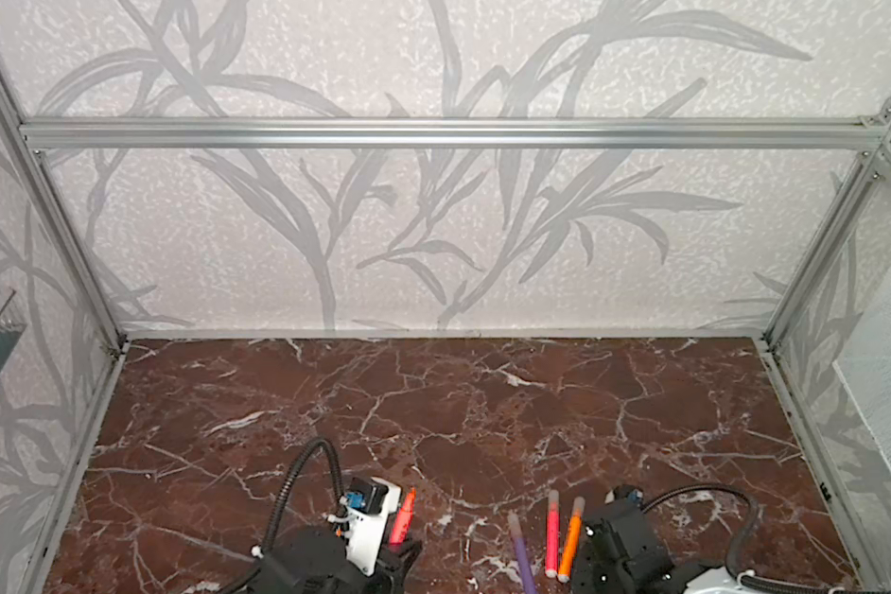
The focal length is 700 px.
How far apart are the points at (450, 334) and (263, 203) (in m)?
0.400
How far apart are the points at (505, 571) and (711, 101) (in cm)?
70.8
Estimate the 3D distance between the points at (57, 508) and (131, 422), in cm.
16.8
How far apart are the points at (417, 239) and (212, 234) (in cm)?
33.0
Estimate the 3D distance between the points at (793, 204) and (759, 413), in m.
0.332
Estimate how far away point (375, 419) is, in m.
1.126
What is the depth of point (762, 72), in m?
0.926
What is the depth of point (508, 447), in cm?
108.8
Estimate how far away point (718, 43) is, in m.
0.900
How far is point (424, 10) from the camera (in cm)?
86.6
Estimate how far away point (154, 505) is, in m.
1.022
